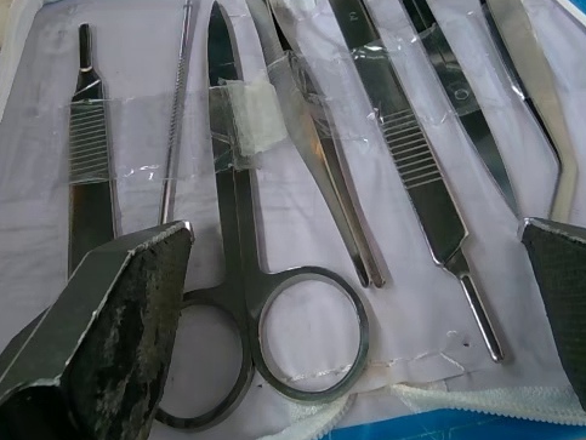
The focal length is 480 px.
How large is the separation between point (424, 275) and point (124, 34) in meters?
0.114

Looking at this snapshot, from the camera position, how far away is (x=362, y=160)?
4.51 inches

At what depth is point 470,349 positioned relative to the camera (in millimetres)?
91

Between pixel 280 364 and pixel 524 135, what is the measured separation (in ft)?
0.254

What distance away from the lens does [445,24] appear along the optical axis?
5.29 inches

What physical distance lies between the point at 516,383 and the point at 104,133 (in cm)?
11.0

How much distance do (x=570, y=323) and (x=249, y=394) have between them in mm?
59

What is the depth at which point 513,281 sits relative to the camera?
3.79 inches

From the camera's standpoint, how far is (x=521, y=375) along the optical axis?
3.48 inches

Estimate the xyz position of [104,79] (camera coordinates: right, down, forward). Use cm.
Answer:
(-5.3, -4.0, 13.5)

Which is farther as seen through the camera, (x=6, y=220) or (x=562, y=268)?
(x=6, y=220)

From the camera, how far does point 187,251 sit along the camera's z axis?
0.092 metres

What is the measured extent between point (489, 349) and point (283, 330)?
4.1cm

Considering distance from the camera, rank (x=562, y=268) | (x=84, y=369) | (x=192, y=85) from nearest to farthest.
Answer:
(x=84, y=369), (x=562, y=268), (x=192, y=85)

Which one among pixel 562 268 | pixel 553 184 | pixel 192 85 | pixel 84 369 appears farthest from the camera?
pixel 192 85

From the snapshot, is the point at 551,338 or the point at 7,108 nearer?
the point at 551,338

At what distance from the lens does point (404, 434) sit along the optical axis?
8.5 cm

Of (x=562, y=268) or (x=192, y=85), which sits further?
(x=192, y=85)

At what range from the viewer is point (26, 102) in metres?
0.130

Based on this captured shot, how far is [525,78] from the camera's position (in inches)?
4.64

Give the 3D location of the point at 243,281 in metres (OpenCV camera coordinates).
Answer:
(-0.010, 0.013, 0.103)

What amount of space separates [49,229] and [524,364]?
0.105 m

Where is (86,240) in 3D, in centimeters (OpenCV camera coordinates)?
(-4.6, 0.5, 10.8)
